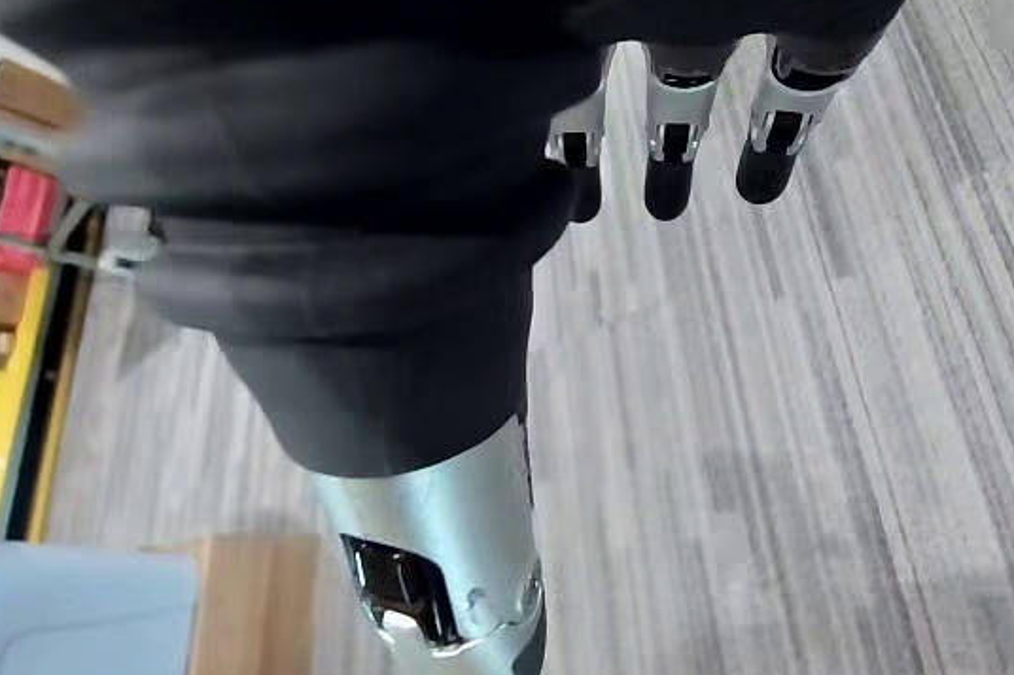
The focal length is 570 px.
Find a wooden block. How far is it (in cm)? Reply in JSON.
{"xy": [252, 643], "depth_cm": 95.8}
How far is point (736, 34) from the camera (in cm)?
5.7
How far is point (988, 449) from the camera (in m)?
0.50
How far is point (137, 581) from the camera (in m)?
0.88
